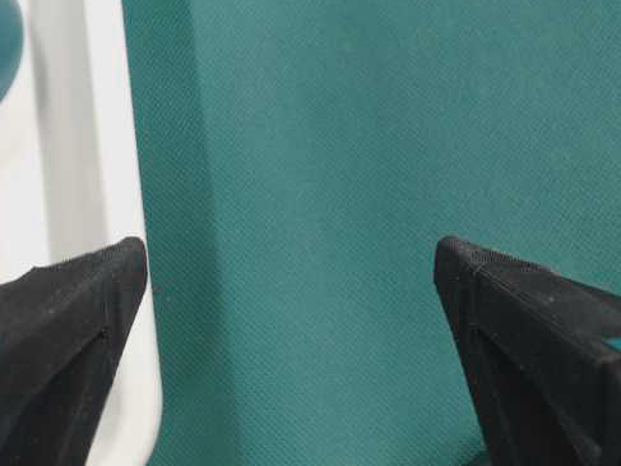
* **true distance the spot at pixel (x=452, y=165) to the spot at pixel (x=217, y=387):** 0.10m.
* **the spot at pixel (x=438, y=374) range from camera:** 0.24m.
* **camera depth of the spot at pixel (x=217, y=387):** 0.24m.
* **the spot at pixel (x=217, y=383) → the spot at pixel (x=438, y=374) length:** 0.06m.
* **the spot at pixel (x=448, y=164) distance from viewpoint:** 0.25m.
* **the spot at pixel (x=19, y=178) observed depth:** 0.25m.
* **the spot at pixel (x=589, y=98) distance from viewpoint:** 0.25m.
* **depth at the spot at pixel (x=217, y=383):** 0.24m.
